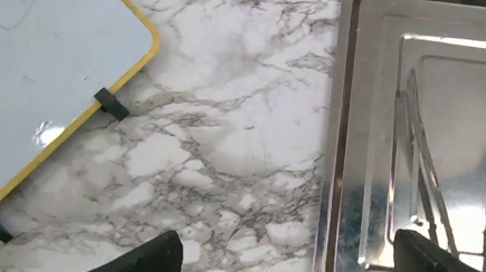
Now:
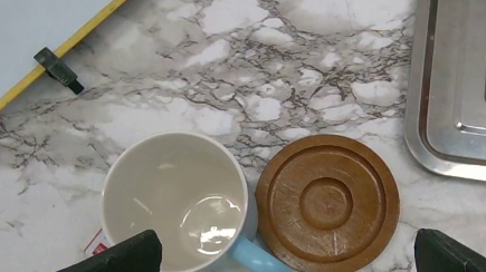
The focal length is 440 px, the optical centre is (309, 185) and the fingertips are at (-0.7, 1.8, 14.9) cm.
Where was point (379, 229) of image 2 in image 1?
out of view
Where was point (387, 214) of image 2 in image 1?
out of view
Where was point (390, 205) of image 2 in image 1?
out of view
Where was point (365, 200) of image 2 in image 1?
out of view
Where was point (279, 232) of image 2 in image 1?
out of view
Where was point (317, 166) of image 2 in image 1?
out of view
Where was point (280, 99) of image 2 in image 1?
[201, 242]
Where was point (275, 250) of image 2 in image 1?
out of view
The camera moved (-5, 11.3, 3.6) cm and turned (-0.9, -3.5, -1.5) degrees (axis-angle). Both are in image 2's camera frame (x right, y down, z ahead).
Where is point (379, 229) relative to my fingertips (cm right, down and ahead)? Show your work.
Same point in image 1: out of view, so can't triangulate
Estimated depth ≈ 32.7 cm
Right of the camera = (x − centre x) × depth ÷ focal length = (379 − 309) × 32.7 ÷ 440 = 5.2 cm
Down from the camera = (y − centre y) × depth ÷ focal length = (229 − 185) × 32.7 ÷ 440 = 3.3 cm
Offset = (right, down, depth) − fingertips = (5.2, 3.3, 32.7) − (-0.7, 1.8, 14.9) = (5.9, 1.5, 17.8) cm
Between the fingers? no
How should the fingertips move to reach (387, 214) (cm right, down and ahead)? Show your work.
Same point in image 1: out of view, so can't triangulate
Estimated depth ≈ 32.7 cm
Right of the camera = (x − centre x) × depth ÷ focal length = (387 − 309) × 32.7 ÷ 440 = 5.8 cm
Down from the camera = (y − centre y) × depth ÷ focal length = (214 − 185) × 32.7 ÷ 440 = 2.2 cm
Offset = (right, down, depth) − fingertips = (5.8, 2.2, 32.7) − (-0.7, 1.8, 14.9) = (6.5, 0.4, 17.8) cm
Between the fingers? no
